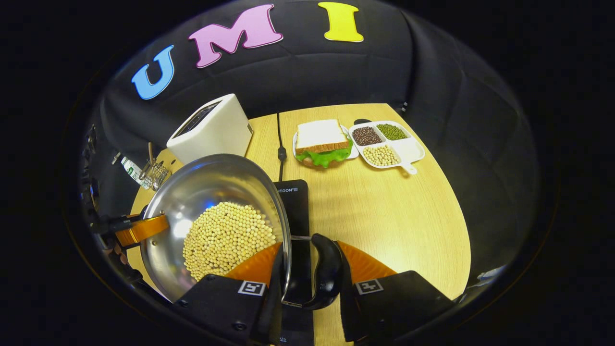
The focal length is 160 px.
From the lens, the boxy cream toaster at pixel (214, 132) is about 25.1cm away.
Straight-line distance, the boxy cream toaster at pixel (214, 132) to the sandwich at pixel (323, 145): 21.4cm.
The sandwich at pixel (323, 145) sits 27.5cm from the camera.
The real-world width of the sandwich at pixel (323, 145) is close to 10.7cm.
